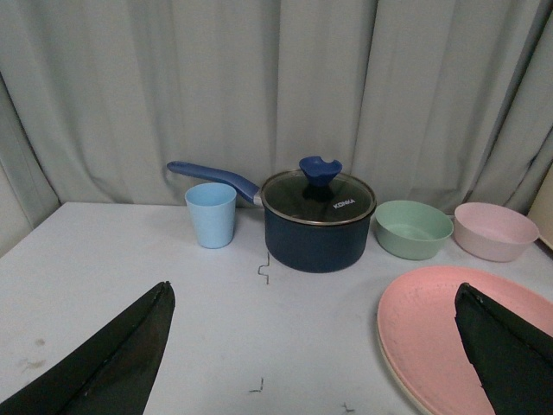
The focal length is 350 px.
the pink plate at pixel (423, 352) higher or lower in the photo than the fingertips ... lower
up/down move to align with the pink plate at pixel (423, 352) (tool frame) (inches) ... down by 10
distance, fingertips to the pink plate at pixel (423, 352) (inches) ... 13
